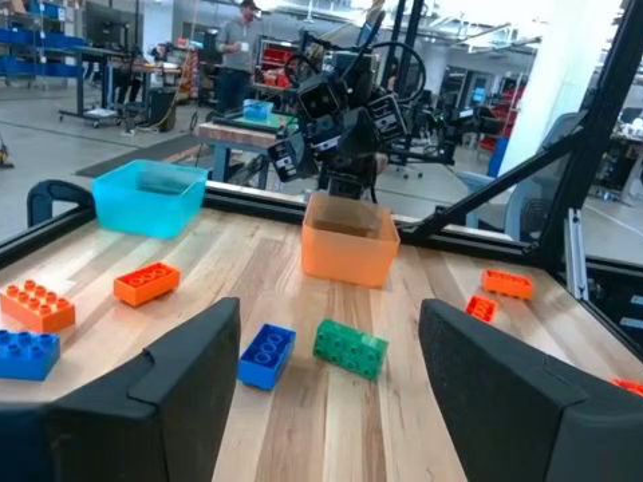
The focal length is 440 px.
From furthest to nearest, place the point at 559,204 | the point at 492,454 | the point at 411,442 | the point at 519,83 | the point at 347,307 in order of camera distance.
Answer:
1. the point at 519,83
2. the point at 559,204
3. the point at 347,307
4. the point at 411,442
5. the point at 492,454

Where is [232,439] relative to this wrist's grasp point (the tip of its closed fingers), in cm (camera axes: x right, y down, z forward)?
(-6.7, 11.9, 18.8)

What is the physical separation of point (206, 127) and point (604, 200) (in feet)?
14.302

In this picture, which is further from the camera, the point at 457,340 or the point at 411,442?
the point at 411,442

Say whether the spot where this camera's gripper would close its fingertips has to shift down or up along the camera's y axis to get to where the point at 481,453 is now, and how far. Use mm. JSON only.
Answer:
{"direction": "down", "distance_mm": 19}

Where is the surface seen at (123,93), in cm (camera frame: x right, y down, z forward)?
(-214.5, -160.5, 459.0)

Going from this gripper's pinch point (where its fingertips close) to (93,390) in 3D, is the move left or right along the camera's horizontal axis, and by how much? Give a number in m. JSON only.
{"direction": "left", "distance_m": 0.037}

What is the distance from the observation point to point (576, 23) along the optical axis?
3112mm

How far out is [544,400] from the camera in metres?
0.064

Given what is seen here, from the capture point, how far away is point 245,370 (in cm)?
34.8

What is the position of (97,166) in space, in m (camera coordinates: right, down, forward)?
(-2.031, -0.672, 3.813)

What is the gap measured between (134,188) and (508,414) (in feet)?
2.479

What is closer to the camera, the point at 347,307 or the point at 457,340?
the point at 457,340

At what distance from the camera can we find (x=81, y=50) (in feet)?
13.968

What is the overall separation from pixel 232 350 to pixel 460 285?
22.79 inches

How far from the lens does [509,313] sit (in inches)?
22.47

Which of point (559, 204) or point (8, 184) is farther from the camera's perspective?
point (8, 184)

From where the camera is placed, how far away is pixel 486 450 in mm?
79

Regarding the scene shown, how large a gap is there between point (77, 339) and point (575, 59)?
3744 millimetres

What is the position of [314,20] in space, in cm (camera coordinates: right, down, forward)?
(-7.5, -210.8, 415.5)

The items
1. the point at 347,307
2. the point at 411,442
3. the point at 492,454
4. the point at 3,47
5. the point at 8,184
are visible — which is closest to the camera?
the point at 492,454

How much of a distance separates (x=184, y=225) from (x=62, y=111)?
5655 millimetres

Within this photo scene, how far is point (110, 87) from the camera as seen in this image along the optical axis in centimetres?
454.1

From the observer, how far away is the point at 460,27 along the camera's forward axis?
3.877m

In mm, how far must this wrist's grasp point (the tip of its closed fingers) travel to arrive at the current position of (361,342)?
291

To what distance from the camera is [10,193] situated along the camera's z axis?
3.048 meters

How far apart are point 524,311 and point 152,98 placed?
4.728 meters
